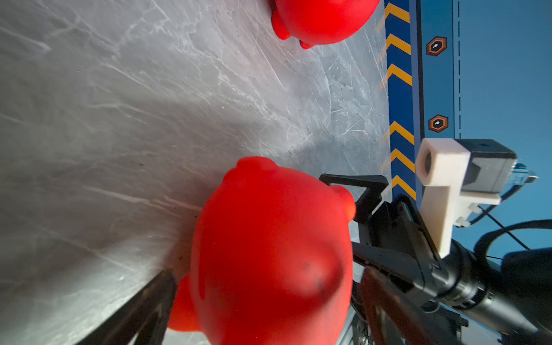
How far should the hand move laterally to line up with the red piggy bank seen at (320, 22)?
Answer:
4.7 centimeters to the right
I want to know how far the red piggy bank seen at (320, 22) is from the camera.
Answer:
approximately 17.7 centimeters
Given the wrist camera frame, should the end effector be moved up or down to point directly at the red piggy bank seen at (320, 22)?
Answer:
up
